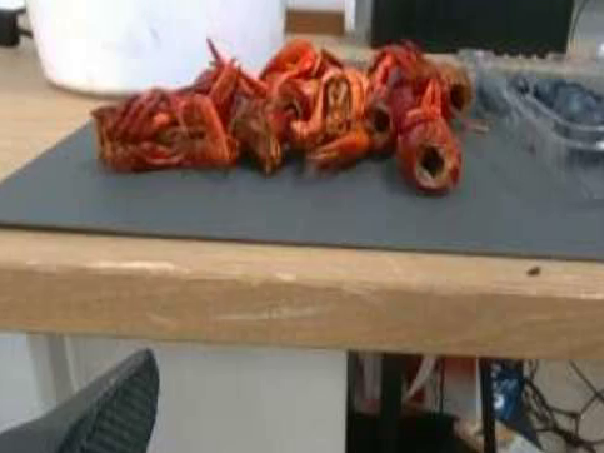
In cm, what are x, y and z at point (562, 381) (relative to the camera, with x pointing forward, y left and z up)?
(164.8, -73.4, -32.6)

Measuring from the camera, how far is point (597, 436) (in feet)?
4.819

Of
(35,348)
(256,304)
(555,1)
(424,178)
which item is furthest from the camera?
(35,348)

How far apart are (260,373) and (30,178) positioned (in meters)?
0.778

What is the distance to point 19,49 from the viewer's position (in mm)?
628

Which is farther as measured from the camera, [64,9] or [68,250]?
[64,9]

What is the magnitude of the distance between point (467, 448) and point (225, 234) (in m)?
1.191

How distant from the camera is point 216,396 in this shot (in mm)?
1070

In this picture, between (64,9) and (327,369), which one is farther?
(327,369)

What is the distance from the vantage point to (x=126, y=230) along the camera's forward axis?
25.3 cm

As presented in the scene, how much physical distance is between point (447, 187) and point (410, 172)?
0.018 metres

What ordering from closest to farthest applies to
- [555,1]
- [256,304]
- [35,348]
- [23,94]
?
[256,304]
[23,94]
[555,1]
[35,348]

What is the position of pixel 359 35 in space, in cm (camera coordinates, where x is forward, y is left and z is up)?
(79.0, -7.5, 18.0)

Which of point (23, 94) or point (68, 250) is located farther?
point (23, 94)

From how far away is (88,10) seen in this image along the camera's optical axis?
0.434 metres

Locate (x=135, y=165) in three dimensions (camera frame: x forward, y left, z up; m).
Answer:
(0.311, 0.081, 0.022)

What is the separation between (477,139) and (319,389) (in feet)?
2.390

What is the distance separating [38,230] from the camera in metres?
0.257

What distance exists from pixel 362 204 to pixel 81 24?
0.256 meters

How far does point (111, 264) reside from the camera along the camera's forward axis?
23.1 cm

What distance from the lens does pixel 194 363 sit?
41.61 inches

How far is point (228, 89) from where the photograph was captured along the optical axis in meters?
0.342

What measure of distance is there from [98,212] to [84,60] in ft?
0.680
